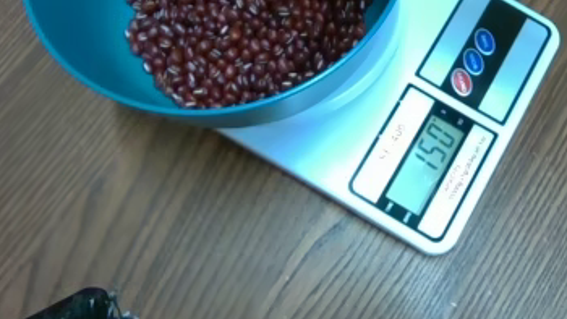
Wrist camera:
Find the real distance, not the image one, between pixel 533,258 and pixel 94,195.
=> roughly 24.3cm
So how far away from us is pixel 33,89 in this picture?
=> roughly 34.4cm
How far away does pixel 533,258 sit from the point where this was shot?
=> roughly 26.2cm
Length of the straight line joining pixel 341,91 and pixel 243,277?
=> roughly 11.1cm
